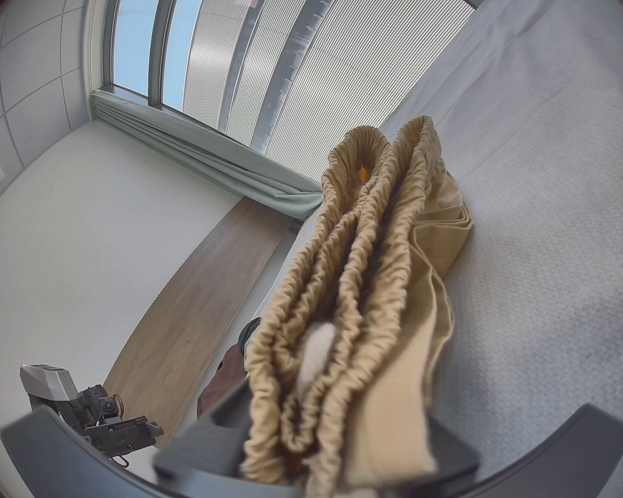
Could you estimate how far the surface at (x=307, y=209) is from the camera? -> About 1.184 m from the camera.
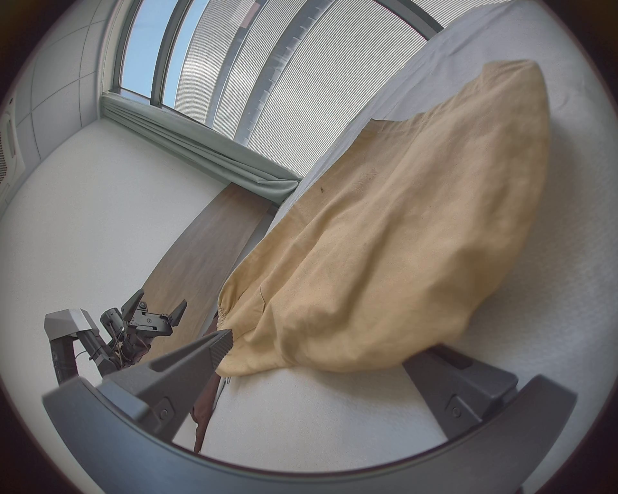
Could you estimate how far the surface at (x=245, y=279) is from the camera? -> About 0.308 m from the camera.
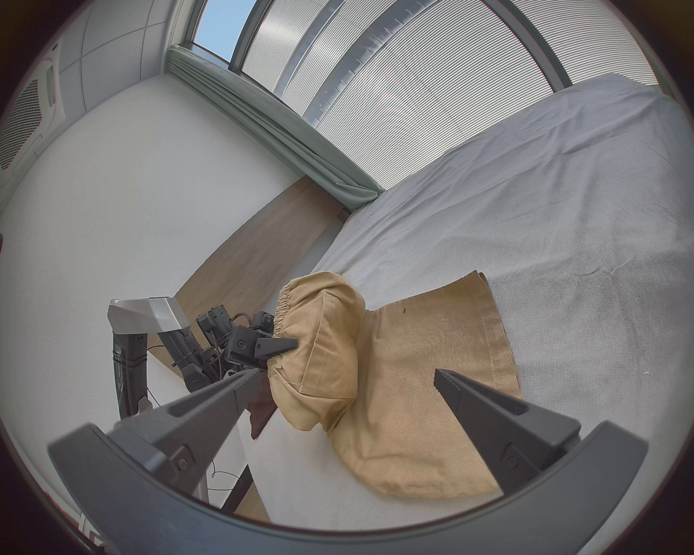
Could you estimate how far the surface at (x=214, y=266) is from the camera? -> About 0.847 m from the camera.
